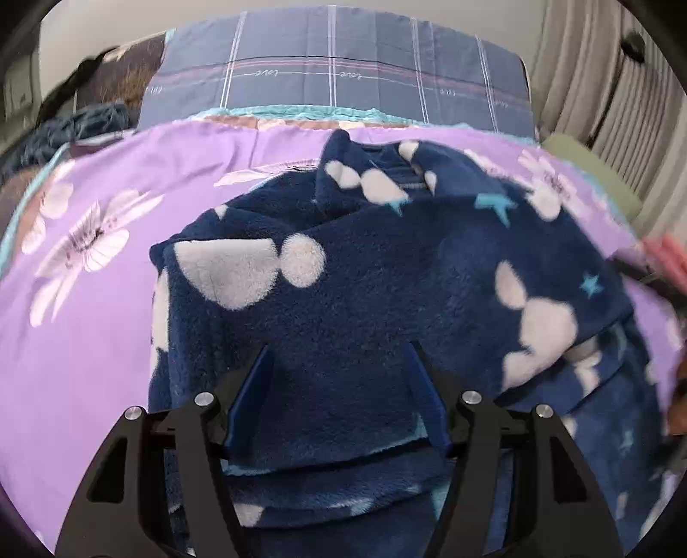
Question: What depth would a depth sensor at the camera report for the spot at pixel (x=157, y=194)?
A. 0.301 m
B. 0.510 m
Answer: A.

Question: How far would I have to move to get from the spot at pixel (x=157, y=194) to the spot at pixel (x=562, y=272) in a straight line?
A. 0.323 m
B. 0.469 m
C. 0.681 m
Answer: B.

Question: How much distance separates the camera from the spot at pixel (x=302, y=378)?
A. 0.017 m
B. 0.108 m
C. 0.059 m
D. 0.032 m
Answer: B.

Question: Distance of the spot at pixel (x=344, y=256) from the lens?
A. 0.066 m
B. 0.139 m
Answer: B.

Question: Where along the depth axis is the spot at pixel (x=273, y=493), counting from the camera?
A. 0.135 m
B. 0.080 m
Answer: B.

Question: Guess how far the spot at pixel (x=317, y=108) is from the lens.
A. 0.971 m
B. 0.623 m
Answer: B.

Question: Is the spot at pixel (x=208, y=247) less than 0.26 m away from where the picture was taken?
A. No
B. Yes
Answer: B.

